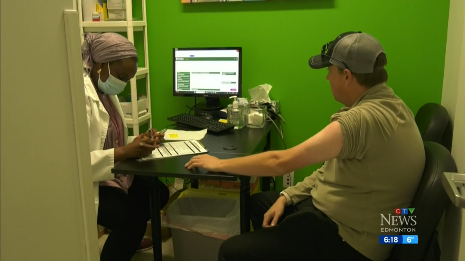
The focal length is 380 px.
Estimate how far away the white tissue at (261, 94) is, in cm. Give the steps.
Edge pixels: (248, 90), (270, 90)
Actual size ≈ 15.4 cm
Size in pixels = 270 − 248 = 22 px
Distance from the camera = focal length × actual size ÷ size in pixels = 380 × 15.4 ÷ 22 = 266.0 cm
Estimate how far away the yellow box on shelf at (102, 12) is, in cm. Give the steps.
Edge pixels: (101, 2), (102, 21)
Actual size ≈ 12.4 cm
Size in pixels = √((102 − 101)² + (21 − 2)²) = 19 px
Distance from the camera = focal length × actual size ÷ size in pixels = 380 × 12.4 ÷ 19 = 248.0 cm
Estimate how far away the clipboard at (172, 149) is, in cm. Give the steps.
Edge pixels: (137, 159), (207, 150)
Actual size ≈ 34.5 cm
Size in pixels = √((207 − 137)² + (159 − 150)²) = 71 px
Distance from the camera = focal length × actual size ÷ size in pixels = 380 × 34.5 ÷ 71 = 184.6 cm
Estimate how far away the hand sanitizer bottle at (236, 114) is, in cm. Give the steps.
Edge pixels: (235, 95), (235, 129)
Actual size ≈ 20.4 cm
Size in pixels = 129 − 95 = 34 px
Distance from the camera = focal length × actual size ÷ size in pixels = 380 × 20.4 ÷ 34 = 228.0 cm
